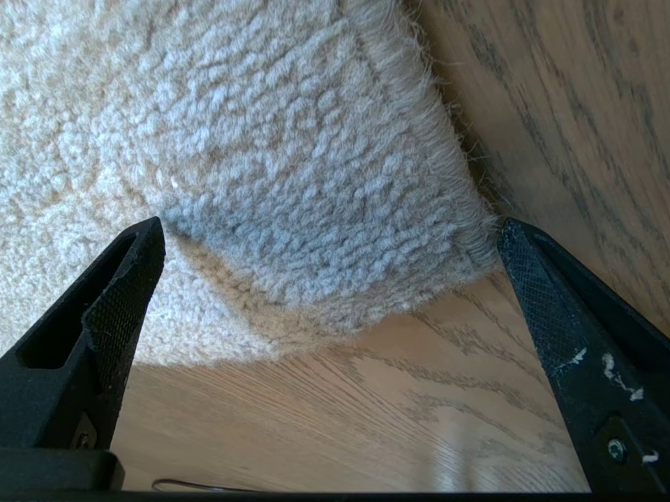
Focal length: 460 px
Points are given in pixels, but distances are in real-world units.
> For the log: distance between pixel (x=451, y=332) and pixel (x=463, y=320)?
Looks like 1.3 centimeters.
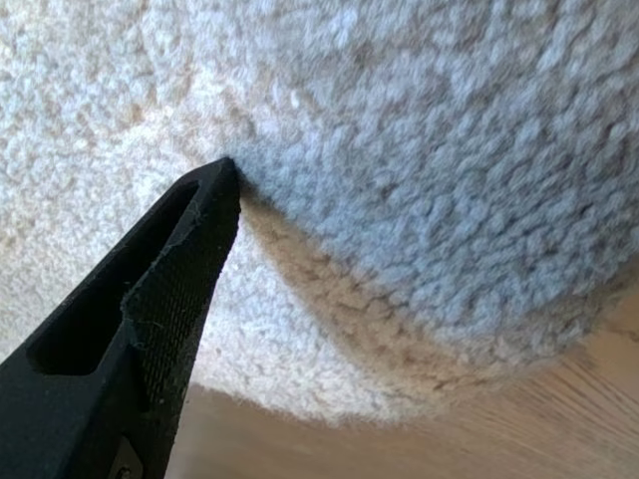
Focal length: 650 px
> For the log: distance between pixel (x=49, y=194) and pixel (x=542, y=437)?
Looks like 26.1 centimeters.
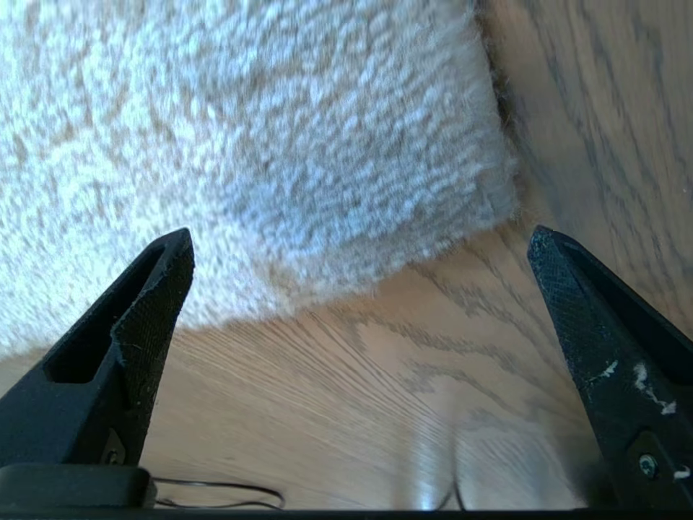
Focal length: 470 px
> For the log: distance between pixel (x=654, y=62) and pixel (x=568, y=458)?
Looks like 41.5 centimeters.
